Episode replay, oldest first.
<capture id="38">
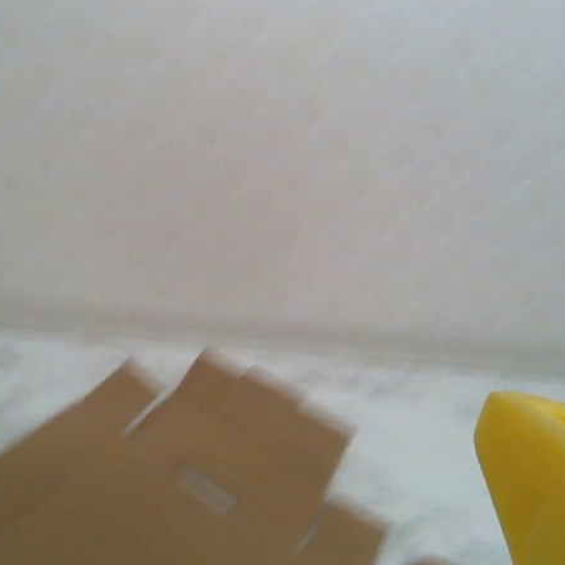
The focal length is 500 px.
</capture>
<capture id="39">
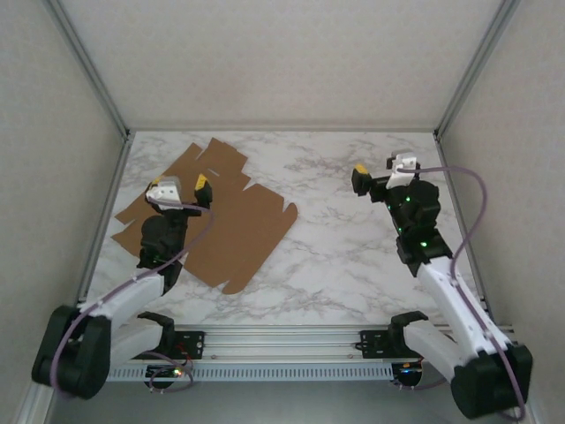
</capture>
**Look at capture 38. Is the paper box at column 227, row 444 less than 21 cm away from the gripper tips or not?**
No

